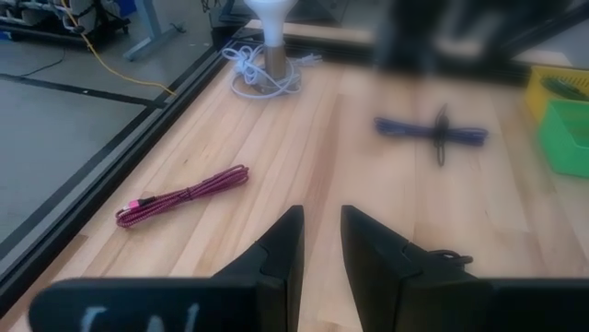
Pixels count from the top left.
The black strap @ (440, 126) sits 47cm from the camera.
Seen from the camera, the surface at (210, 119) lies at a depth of 50cm.
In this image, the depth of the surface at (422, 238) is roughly 35cm.
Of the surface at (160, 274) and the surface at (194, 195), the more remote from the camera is the surface at (194, 195).
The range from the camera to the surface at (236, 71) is 59cm.
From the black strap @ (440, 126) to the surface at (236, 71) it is 39cm.
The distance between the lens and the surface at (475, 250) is 34cm.
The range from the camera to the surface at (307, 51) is 65cm.
